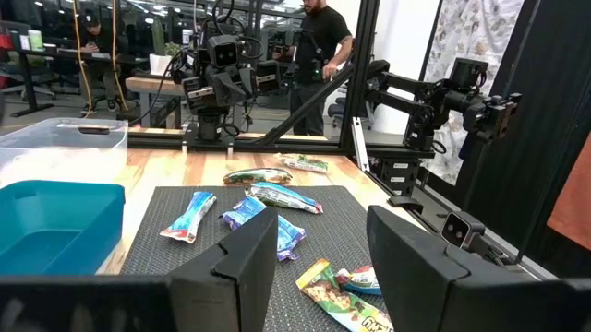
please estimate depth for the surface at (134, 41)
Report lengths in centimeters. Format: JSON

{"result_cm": 352.7}

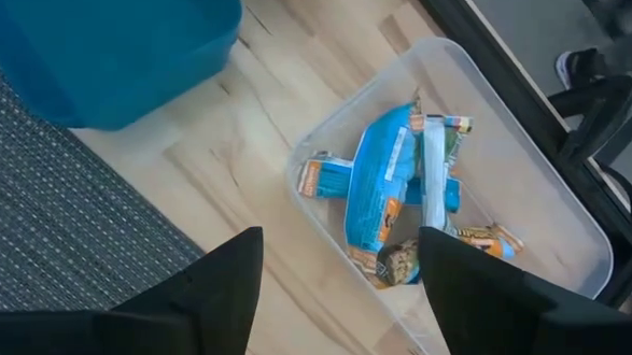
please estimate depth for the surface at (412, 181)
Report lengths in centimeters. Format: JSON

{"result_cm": 25.5}

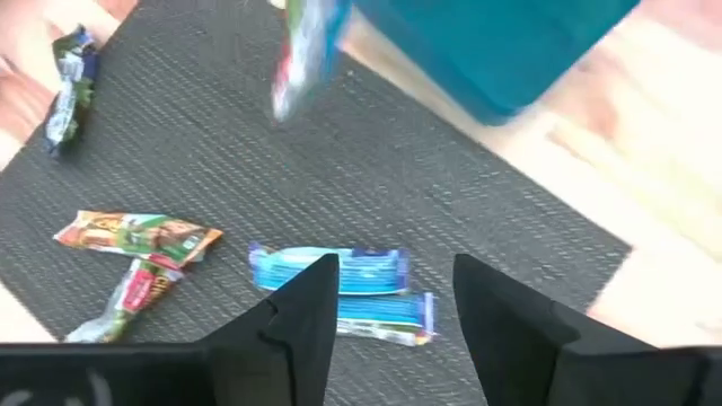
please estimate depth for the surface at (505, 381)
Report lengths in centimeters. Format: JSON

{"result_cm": 7.6}

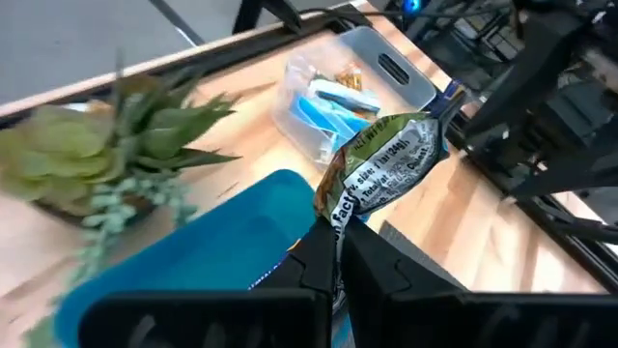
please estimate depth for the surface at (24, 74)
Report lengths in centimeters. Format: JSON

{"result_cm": 114.1}

